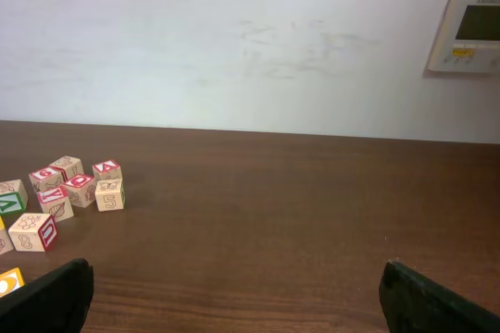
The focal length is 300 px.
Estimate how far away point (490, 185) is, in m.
0.49
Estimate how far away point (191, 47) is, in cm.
57.4
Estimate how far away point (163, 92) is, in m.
0.62
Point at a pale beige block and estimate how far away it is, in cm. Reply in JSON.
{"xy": [109, 188], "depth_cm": 38.9}
